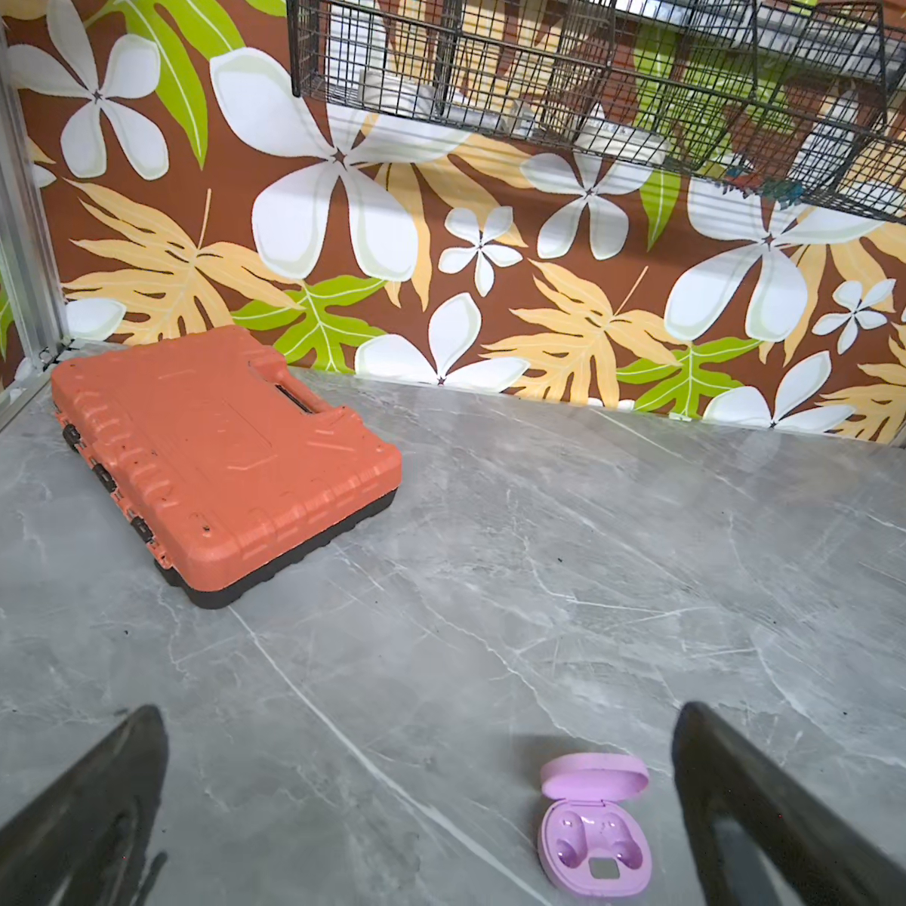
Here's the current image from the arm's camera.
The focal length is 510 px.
in-plane offset from the gripper axis to the pink case located at <589, 828>: 9.4 cm to the right, then 20.2 cm down
the orange tool case located at <241, 469> depth: 38.2 cm
the pink case located at <589, 828> depth along approach from fingertips: 9.4 cm
fingertip-to-orange tool case located at <241, 469> lateral offset: 12.8 cm to the left
